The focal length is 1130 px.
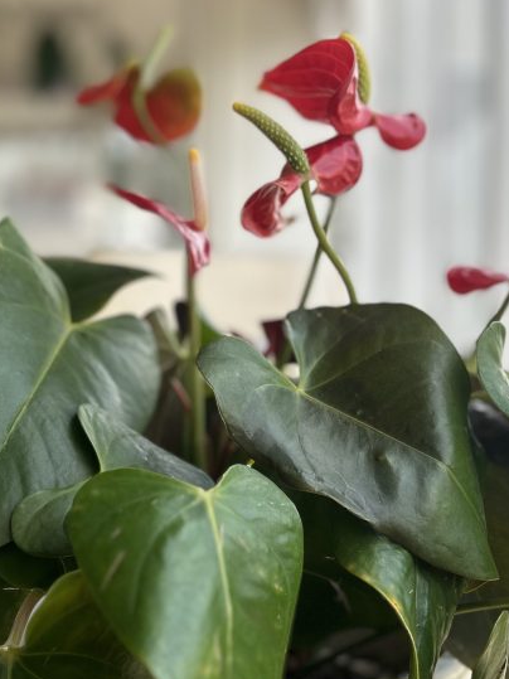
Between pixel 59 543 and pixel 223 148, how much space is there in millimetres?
3310

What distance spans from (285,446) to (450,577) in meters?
0.08

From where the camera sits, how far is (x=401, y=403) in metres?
0.41

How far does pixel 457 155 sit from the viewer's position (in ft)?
6.42

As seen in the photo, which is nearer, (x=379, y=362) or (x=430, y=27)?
(x=379, y=362)

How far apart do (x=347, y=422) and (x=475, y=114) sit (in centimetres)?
149

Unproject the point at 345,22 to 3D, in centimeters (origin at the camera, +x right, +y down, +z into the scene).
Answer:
(24, -84, 298)

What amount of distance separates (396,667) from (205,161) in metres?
3.19

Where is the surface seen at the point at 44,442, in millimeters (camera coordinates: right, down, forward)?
(-76, 38, 409)

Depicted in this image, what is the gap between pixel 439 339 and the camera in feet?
1.38

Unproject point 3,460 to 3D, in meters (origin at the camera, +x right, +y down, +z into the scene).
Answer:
(-0.09, 0.04, 0.40)

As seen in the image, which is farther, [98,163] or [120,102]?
[98,163]

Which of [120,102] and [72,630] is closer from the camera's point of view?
[72,630]

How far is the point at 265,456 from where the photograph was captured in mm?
373

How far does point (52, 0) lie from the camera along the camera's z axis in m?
3.86

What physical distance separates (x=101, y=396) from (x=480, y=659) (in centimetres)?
18

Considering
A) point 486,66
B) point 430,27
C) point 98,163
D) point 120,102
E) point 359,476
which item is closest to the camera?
point 359,476

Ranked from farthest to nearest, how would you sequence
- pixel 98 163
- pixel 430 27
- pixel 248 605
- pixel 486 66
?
pixel 98 163 > pixel 430 27 > pixel 486 66 > pixel 248 605

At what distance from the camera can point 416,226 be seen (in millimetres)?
2296

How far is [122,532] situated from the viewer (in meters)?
0.32

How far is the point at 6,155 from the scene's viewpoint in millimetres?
4039

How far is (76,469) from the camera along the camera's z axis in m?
0.41
